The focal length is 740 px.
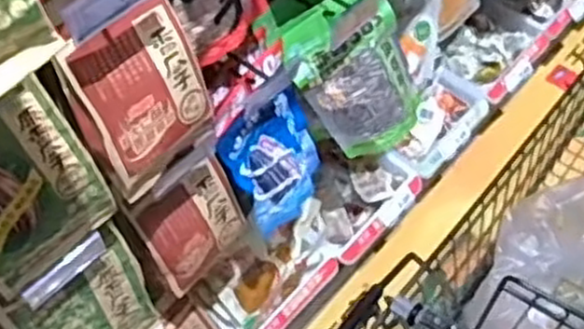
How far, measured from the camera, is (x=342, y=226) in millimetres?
1474

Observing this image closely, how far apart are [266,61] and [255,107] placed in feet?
0.246

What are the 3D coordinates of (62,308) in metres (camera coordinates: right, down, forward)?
(-0.275, 0.172, 0.886)

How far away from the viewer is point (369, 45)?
1.092m

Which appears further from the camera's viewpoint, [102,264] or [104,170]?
[102,264]

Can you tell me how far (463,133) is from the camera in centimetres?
161.1

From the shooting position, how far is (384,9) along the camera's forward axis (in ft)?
3.555

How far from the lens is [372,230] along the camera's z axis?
1469 mm

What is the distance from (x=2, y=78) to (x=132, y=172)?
26.9cm

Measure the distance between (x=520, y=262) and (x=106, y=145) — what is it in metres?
0.555

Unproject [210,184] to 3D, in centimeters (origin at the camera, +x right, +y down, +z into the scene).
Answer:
(-11.1, 2.6, 100.1)

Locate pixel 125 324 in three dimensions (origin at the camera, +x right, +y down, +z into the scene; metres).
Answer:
(-0.221, 0.211, 0.984)

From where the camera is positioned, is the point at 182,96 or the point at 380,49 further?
the point at 380,49

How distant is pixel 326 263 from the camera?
142.8 cm

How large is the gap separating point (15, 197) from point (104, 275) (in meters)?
0.248

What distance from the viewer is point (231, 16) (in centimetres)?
87.8

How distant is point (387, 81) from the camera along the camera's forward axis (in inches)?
44.24

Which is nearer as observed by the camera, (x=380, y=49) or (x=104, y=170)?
(x=104, y=170)

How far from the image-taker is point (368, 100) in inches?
44.30

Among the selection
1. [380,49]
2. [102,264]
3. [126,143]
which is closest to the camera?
[126,143]

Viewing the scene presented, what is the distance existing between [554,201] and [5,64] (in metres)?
0.763

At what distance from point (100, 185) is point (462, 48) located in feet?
3.868

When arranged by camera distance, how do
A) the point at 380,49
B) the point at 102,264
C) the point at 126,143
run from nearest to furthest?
the point at 126,143 → the point at 102,264 → the point at 380,49
